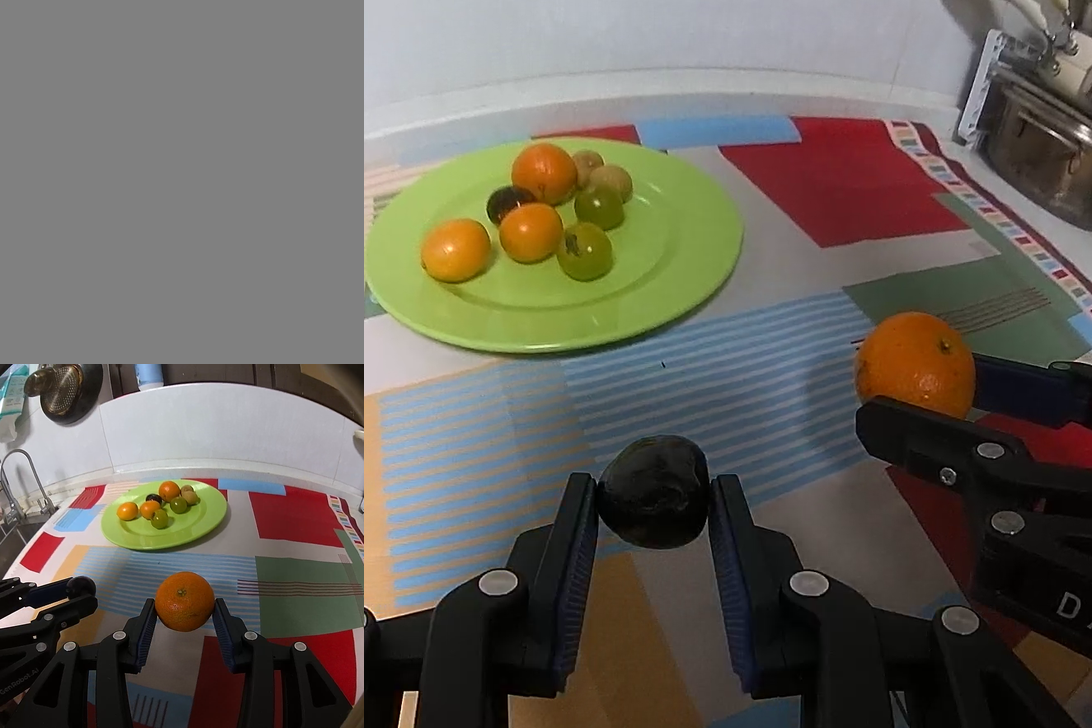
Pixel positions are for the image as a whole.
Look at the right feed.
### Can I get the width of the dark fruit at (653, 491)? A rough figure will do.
roughly 0.03 meters

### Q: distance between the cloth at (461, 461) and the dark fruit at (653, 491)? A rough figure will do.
roughly 0.11 meters

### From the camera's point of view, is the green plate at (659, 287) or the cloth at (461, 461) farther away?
the green plate

